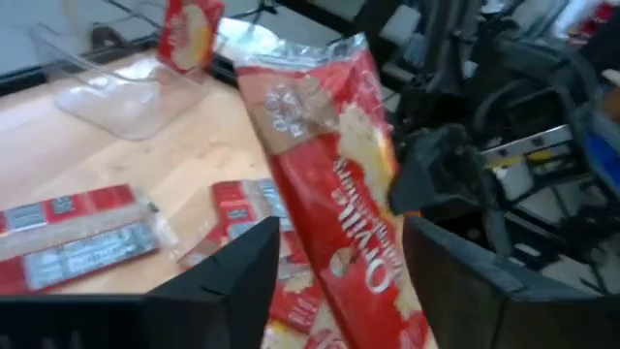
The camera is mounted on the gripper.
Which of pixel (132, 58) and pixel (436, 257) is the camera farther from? That's pixel (132, 58).
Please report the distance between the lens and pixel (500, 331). 60 mm, roughly.
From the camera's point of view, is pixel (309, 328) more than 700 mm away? No.
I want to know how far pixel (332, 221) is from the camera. Approximately 144 mm.
